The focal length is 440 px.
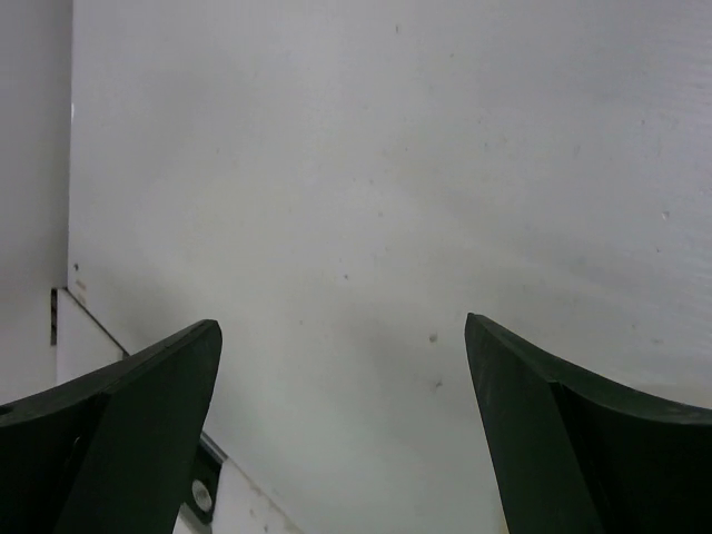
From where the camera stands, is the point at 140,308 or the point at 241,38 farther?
the point at 140,308

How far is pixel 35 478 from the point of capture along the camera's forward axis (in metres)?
0.06

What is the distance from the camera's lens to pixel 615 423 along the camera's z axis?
0.06 metres

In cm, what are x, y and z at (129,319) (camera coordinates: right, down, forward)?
(-25.4, 5.5, 48.6)

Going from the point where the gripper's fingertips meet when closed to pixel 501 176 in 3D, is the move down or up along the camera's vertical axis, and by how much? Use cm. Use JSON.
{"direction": "up", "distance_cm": 6.5}

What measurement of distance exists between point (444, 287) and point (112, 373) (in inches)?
6.94

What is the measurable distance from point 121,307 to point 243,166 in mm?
273

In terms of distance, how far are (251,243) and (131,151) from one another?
0.20 meters

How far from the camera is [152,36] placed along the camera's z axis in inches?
15.28

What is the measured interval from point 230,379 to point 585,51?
33.9 centimetres

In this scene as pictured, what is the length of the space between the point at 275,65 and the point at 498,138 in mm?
170

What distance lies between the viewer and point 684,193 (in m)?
0.17

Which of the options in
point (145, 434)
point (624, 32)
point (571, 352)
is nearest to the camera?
point (145, 434)

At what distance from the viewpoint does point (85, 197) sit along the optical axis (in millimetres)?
524

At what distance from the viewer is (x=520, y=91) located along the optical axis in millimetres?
203

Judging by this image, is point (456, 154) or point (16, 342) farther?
point (16, 342)

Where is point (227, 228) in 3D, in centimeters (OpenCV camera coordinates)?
(-10.5, -3.4, 35.4)

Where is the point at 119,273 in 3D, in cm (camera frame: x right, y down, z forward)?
(-26.7, 0.3, 48.8)

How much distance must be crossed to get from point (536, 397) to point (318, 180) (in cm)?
22.3

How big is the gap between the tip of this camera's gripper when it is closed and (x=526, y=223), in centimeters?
11.2

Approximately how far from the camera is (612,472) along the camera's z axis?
0.210 ft

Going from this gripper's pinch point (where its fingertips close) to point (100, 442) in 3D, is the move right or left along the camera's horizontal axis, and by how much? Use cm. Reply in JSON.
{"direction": "left", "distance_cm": 4.2}

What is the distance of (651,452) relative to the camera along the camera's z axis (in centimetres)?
5.5

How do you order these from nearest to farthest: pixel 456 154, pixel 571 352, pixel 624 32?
pixel 624 32, pixel 571 352, pixel 456 154

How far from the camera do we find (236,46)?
320 mm

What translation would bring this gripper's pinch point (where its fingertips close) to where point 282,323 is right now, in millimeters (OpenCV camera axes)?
(-51, 20, 178)

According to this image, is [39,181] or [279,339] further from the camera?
[39,181]
